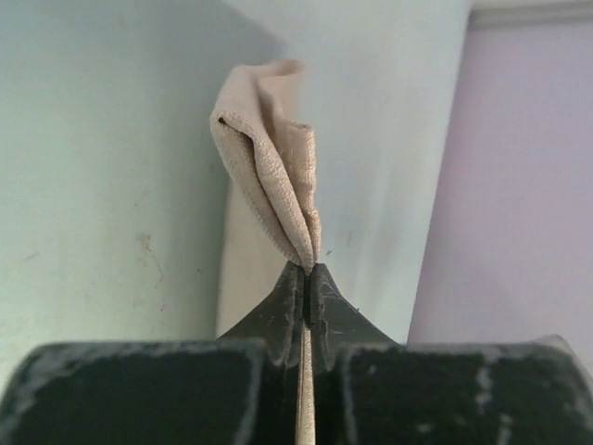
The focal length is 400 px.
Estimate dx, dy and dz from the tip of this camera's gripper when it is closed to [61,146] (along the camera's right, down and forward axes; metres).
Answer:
(-0.126, -0.058, 0.060)

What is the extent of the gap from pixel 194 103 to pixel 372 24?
269mm

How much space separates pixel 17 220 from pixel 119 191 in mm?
54

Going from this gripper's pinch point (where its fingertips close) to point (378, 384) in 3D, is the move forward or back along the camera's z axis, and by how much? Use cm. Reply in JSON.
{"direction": "back", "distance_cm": 11.7}

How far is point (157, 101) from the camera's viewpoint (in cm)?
24.8

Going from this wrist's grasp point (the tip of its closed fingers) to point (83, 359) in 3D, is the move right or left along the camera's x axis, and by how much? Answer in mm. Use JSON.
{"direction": "left", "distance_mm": 23}

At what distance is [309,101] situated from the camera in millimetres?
372

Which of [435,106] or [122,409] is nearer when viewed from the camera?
[122,409]

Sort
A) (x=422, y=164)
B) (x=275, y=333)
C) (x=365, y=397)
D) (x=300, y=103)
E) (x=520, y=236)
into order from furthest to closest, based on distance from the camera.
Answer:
(x=520, y=236)
(x=422, y=164)
(x=300, y=103)
(x=275, y=333)
(x=365, y=397)

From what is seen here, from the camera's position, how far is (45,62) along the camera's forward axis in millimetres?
197

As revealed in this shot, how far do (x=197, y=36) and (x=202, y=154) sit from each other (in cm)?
7.6

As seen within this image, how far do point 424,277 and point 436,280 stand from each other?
1.02 inches

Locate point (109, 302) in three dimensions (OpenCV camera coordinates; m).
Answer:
(-0.113, 0.049, 0.246)

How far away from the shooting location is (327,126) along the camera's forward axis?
0.40 m

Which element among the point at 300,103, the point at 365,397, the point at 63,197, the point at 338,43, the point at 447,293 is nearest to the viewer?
the point at 365,397

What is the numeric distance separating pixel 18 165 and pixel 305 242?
0.505 feet

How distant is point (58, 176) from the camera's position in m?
0.21

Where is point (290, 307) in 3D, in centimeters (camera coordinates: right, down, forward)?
(-0.1, 2.1, 9.9)

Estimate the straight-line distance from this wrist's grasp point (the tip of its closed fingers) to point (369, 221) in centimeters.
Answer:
38.6

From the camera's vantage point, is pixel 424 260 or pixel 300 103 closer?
pixel 300 103

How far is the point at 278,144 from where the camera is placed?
145 mm

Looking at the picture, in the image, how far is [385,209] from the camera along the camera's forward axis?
1.847ft

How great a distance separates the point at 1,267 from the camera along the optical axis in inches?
7.77

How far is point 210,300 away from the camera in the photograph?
0.32 metres

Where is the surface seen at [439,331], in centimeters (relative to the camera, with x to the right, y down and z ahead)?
(28.7, 21.8, 78.1)

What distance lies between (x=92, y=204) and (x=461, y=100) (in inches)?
28.72

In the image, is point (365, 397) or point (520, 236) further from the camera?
point (520, 236)
